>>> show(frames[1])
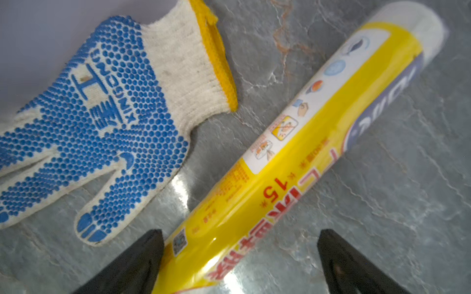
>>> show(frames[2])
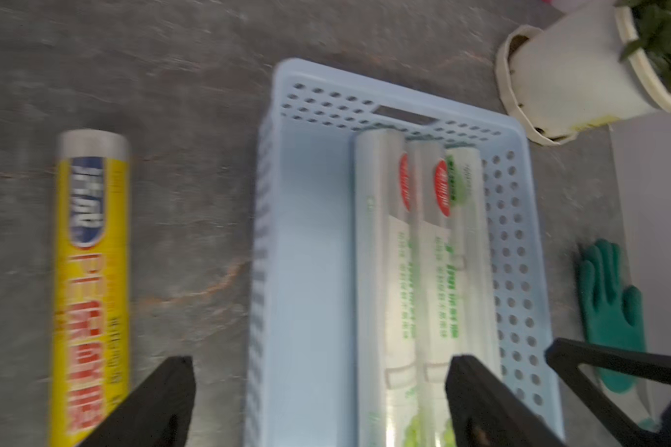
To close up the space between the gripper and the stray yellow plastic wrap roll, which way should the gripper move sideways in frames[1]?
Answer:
Right.
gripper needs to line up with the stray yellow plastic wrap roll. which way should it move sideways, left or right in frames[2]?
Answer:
Left.
